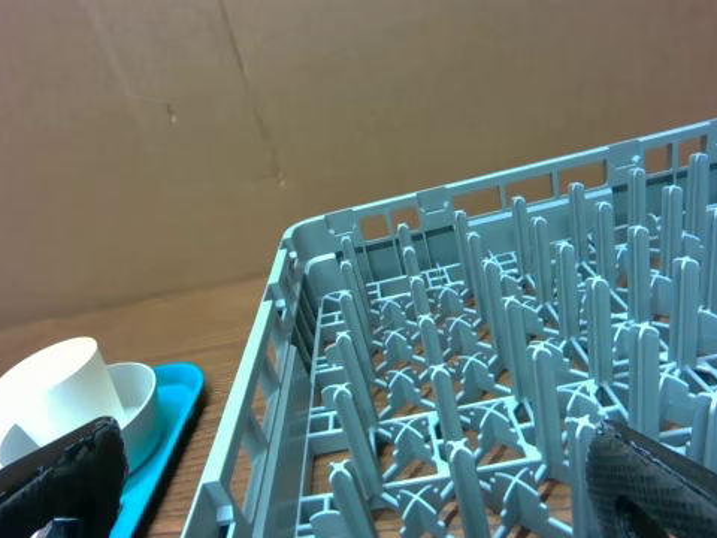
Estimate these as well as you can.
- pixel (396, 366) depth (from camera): 16.2 inches
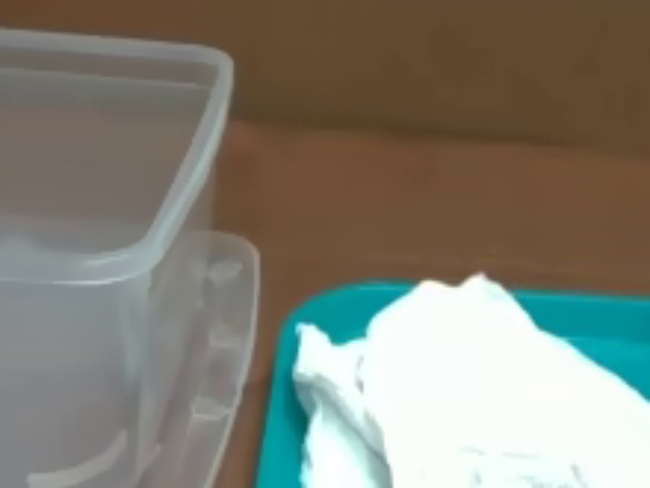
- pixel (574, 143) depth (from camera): 24.1 inches
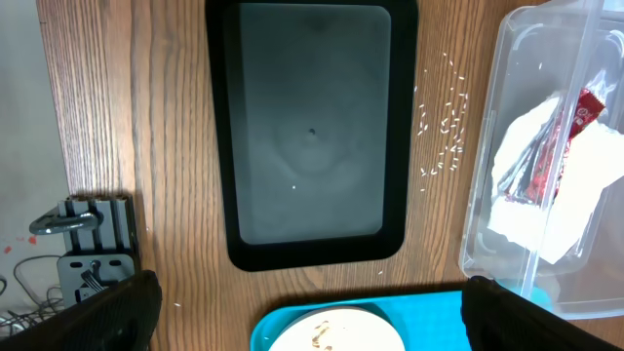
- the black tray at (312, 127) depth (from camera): 13.1 inches
